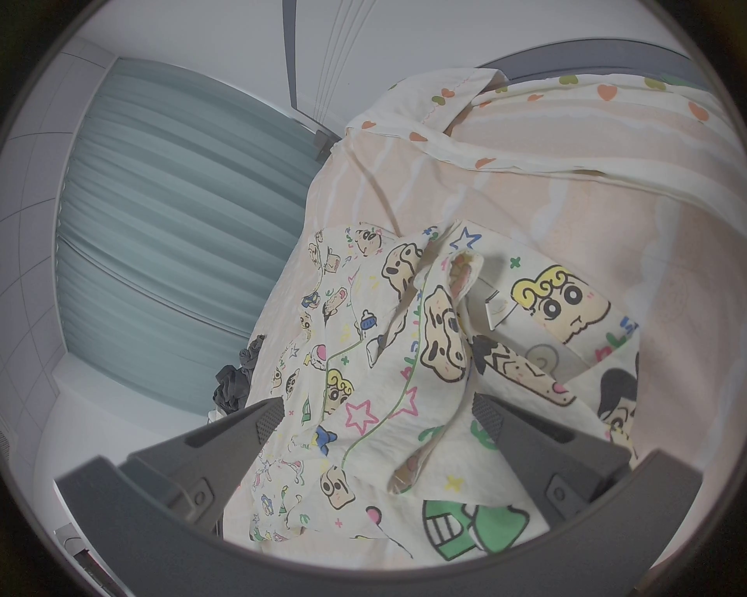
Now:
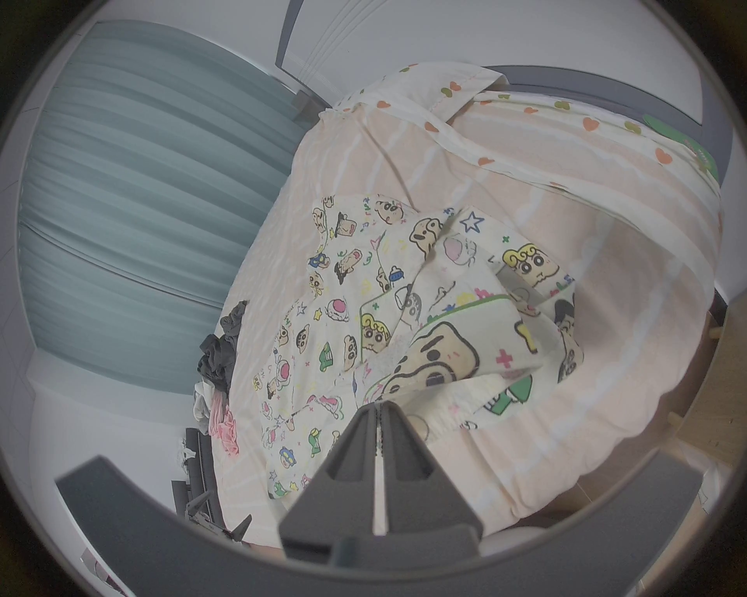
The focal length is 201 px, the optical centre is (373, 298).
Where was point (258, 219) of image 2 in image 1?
[283, 254]
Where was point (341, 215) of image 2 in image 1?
[328, 249]
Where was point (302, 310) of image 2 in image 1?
[295, 352]
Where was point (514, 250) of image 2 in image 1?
[530, 279]
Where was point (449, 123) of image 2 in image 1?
[446, 132]
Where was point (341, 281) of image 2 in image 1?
[325, 324]
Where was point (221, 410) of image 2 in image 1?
hidden
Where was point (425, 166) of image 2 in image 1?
[412, 181]
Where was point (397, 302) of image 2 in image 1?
[369, 357]
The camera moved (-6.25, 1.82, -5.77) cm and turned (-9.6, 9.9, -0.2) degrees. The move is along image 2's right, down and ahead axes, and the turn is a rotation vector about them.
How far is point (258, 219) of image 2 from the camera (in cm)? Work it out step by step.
Match in image 1: (283, 254)
Lens distortion: too large to triangulate
Depth by eye ≈ 131.0 cm
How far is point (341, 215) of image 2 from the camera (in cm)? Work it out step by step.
Match in image 1: (328, 249)
Lens distortion: small
With the camera's turn undone = (328, 249) rotated by (9.6, -9.9, 0.2) degrees = (286, 207)
Shift in x = 286 - 341 = -55 px
Pixels from centre = 286 - 373 = -87 px
Depth = (focal length × move right - pixels from centre × move ahead) / shift = (201 × (-6.25) - (-87) × (-5.77)) / (-55) = (-1256.25 - 501.99) / (-55) = -1758.24 / (-55) = 32.0 cm
